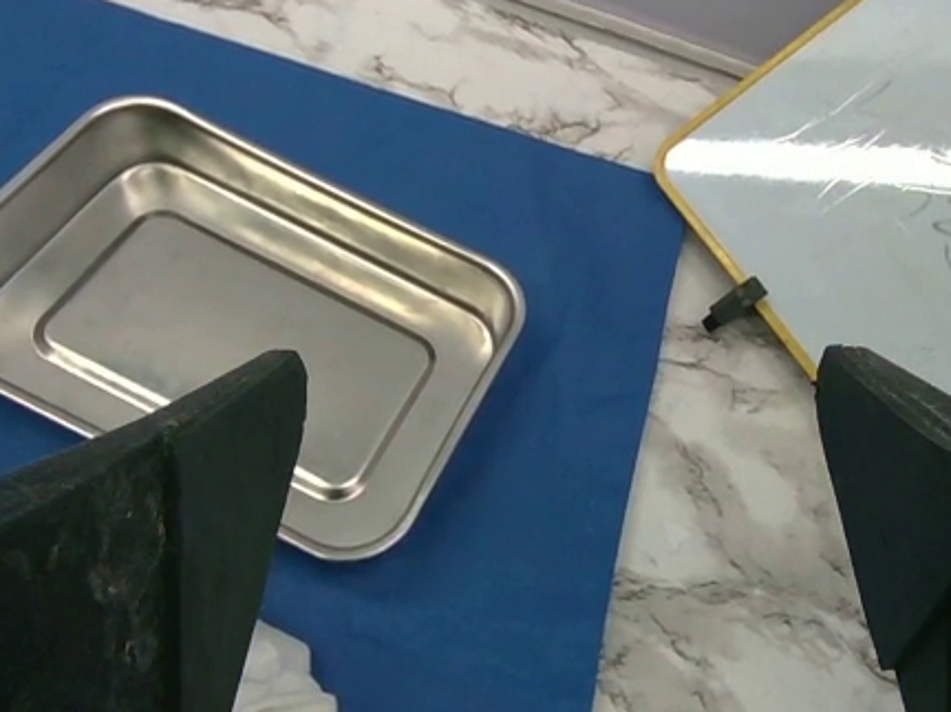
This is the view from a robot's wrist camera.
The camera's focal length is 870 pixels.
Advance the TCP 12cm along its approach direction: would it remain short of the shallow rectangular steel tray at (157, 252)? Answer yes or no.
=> Yes.
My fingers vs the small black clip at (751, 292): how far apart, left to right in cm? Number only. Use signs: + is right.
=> 9.2
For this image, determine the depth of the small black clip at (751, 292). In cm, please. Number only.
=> 47.1
